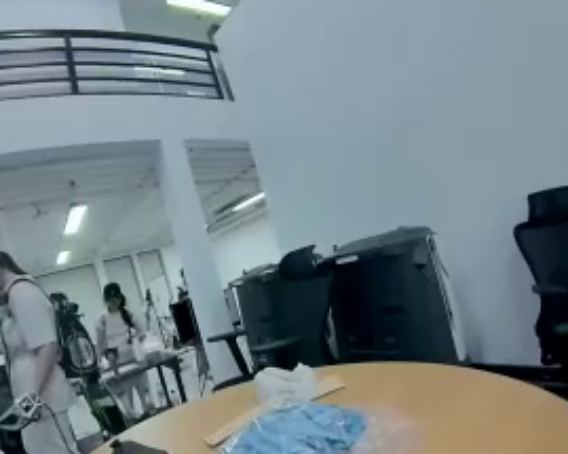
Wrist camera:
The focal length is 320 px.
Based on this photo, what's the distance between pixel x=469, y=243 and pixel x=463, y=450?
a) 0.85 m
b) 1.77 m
b

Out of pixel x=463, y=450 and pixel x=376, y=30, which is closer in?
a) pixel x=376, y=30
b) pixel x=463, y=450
b

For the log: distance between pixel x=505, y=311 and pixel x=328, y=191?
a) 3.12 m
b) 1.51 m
b

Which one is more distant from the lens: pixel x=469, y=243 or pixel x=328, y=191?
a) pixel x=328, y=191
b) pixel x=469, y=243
a

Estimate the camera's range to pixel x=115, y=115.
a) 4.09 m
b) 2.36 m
b

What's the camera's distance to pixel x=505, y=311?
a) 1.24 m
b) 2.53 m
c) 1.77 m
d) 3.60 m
c

